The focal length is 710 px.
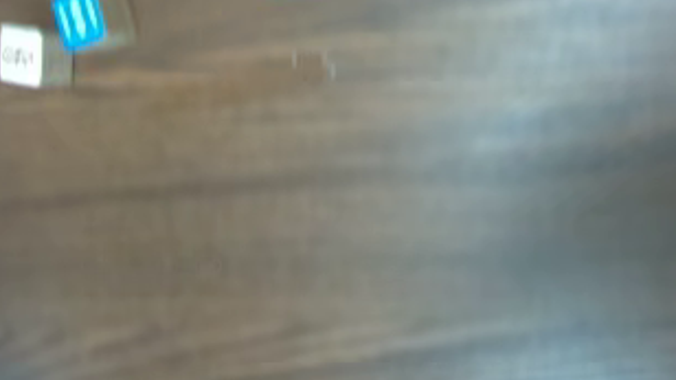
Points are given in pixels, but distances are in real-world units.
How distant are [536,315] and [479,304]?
3.0cm

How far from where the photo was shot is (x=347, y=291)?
0.41 metres

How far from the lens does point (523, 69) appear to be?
35.3 centimetres

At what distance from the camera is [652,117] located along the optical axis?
1.098ft

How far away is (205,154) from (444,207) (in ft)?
0.48

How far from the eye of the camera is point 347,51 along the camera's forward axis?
38.4cm

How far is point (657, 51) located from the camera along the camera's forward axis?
0.33 m

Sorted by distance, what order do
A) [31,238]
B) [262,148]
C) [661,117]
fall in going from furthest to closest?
[31,238], [262,148], [661,117]

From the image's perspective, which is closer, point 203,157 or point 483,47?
point 483,47

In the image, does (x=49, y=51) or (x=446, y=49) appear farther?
(x=49, y=51)

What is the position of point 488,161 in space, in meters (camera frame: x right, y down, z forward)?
(0.078, -0.015, 0.366)

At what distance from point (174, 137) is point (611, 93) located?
0.813 ft

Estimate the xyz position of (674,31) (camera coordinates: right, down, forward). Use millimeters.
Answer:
(157, -73, 325)

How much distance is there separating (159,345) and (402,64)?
0.24m

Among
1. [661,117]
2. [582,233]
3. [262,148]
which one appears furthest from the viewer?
[262,148]

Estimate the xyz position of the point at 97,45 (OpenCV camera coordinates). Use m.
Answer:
(-0.138, -0.084, 0.415)

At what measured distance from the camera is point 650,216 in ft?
1.12

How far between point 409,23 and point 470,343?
0.17m

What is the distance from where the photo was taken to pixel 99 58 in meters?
0.44

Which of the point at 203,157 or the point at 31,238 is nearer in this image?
the point at 203,157

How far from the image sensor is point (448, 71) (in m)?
0.37

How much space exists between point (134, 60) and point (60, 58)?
4.6cm

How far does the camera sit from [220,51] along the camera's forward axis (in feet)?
1.35
